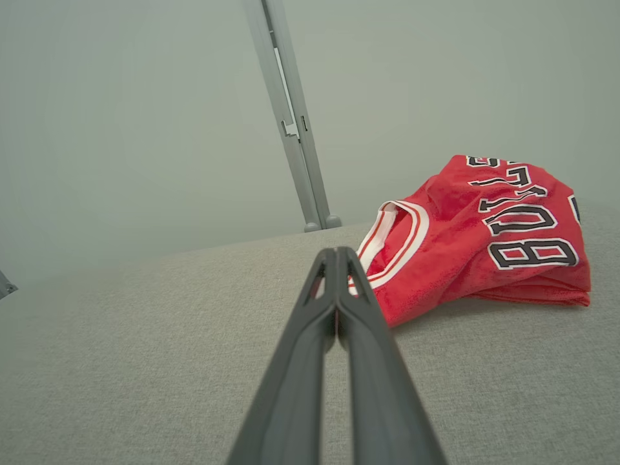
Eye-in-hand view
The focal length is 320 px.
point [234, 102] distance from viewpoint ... 27 inches.
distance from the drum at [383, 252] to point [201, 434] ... No drum in view.
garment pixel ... [480, 239]
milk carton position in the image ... Milk carton not visible.
